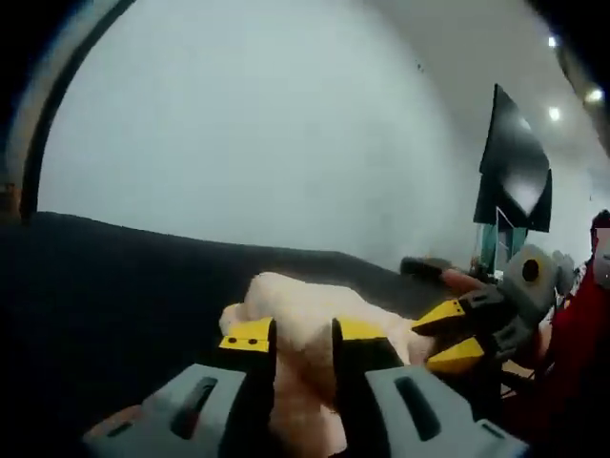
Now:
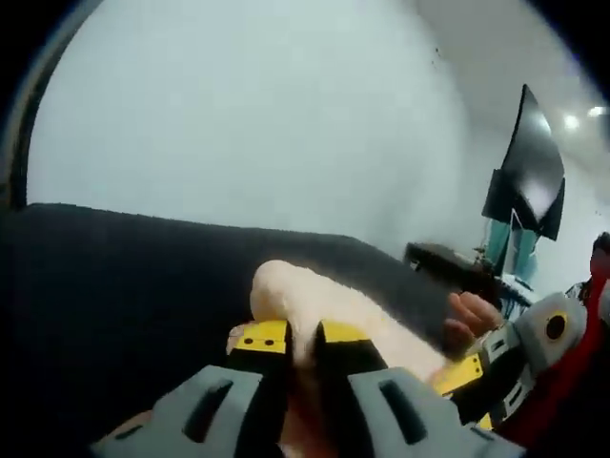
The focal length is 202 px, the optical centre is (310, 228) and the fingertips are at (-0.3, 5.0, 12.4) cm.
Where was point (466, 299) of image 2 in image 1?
[451, 275]
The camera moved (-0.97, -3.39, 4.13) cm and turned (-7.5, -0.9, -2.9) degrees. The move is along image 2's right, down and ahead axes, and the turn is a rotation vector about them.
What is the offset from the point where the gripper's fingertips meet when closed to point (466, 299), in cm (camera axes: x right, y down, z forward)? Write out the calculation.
In image 1: (451, 275)
Lens distortion: too large to triangulate
Depth by eye ≈ 14.8 cm
Right of the camera ≈ 15.6 cm
Down from the camera ≈ 7.1 cm
Offset = (right, down, depth) - fingertips = (15.6, 7.1, 14.8) - (-0.3, 5.0, 12.4) = (15.9, 2.1, 2.4) cm
Between the fingers? no
